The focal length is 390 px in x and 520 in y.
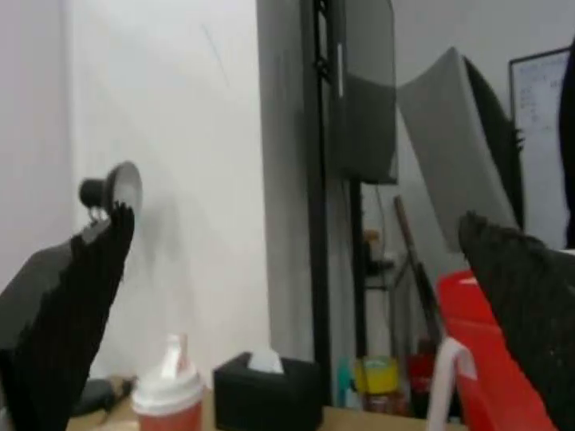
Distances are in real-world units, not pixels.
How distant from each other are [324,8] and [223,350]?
0.747m

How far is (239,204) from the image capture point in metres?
0.993

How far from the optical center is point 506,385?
0.305 metres

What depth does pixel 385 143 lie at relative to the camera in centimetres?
138.2

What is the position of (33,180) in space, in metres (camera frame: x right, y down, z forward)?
(-0.799, -0.083, 1.164)

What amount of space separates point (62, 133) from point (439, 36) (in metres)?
2.909

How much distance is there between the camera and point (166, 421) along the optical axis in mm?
435

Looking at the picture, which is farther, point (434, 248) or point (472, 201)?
point (434, 248)

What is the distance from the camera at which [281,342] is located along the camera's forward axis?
1.033 metres

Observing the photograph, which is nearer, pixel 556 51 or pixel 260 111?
pixel 260 111

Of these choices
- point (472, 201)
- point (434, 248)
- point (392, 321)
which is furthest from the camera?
point (434, 248)

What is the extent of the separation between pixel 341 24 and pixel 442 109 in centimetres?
104.3

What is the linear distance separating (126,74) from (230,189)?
1.431 ft

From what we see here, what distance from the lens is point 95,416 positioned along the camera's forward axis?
0.877m

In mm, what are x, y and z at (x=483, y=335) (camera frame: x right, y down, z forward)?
(160, 74, 325)

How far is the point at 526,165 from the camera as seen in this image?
2600 millimetres

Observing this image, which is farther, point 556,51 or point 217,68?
point 556,51

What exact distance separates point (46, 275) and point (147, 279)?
109.6cm

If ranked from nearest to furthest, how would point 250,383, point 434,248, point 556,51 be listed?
1. point 250,383
2. point 556,51
3. point 434,248

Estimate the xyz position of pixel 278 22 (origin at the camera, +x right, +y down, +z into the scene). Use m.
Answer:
(-0.026, -0.394, 1.054)

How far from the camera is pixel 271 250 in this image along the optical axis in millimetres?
993

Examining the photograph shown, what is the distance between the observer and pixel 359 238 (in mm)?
1556

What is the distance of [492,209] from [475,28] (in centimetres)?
170.6
